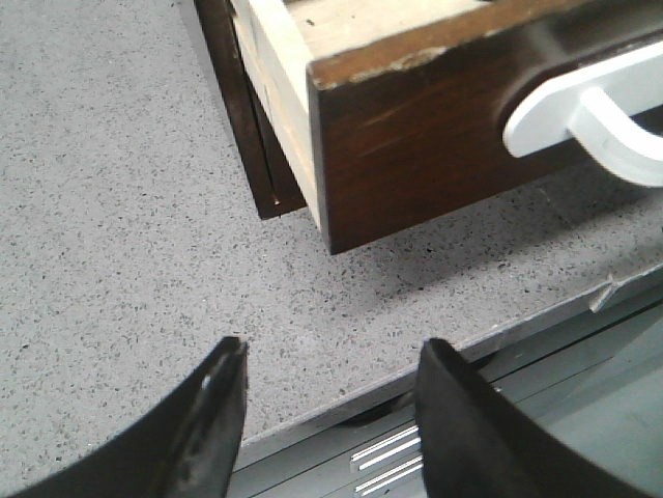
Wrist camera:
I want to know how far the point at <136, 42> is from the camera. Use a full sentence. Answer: From the lens, the point at <136, 42> is about 43.3 cm away.
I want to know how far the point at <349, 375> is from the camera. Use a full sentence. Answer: From the lens, the point at <349, 375> is about 27.1 cm away.
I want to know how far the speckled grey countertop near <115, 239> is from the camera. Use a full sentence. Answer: From the lens, the speckled grey countertop near <115, 239> is about 32.5 cm away.
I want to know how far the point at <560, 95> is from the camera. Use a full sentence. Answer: From the lens, the point at <560, 95> is about 13.7 cm away.
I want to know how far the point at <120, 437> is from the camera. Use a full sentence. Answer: From the lens, the point at <120, 437> is about 7.4 cm away.
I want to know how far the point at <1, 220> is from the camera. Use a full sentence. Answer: From the lens, the point at <1, 220> is about 33.7 cm away.
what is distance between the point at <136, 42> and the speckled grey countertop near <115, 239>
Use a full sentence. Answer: Between the point at <136, 42> and the speckled grey countertop near <115, 239>, the distance is 19.8 cm.
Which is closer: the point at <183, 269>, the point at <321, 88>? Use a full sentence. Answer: In this photo, of the point at <183, 269> and the point at <321, 88>, the one closer to the camera is the point at <321, 88>.
